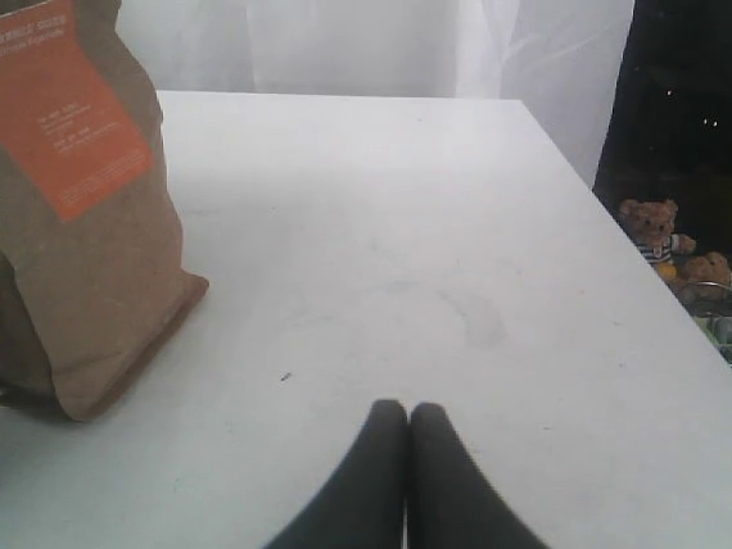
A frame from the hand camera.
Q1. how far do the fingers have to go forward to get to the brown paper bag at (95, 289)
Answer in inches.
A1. 7.2 inches from the fingertips.

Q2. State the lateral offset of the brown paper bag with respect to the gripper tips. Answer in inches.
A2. 5.8 inches left.

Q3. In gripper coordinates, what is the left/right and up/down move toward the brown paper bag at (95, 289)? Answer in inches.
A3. It's 5.8 inches left and 1.5 inches down in the gripper's frame.

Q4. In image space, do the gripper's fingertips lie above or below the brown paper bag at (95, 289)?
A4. In the picture, the gripper's fingertips are below the brown paper bag at (95, 289).

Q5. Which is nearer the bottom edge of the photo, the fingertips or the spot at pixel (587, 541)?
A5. The spot at pixel (587, 541) is nearer the bottom of the photo than the fingertips.

